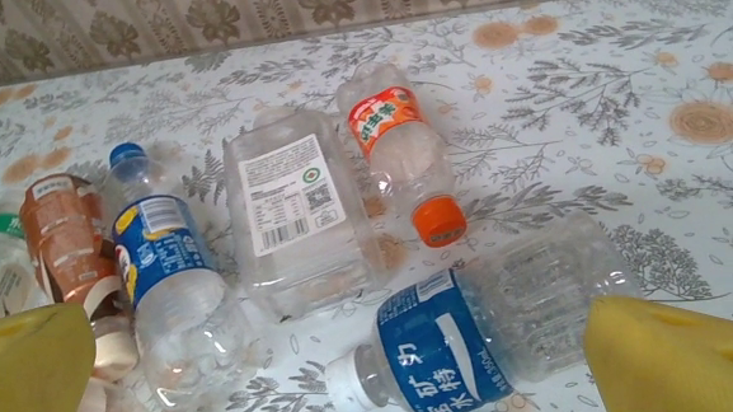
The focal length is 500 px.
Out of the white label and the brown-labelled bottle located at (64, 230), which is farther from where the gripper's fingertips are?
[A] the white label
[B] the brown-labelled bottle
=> [B]
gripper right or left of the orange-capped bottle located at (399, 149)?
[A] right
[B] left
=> [B]
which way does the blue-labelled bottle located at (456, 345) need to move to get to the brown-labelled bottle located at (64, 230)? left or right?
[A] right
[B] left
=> [B]
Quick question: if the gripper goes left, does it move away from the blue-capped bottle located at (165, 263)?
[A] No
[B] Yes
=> [A]
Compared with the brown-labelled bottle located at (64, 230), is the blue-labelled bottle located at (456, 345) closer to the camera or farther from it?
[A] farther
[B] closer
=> [B]
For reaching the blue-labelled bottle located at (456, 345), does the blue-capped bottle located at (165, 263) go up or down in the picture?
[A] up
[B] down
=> [B]
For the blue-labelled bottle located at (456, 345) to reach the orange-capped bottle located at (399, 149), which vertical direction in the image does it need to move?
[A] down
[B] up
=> [B]
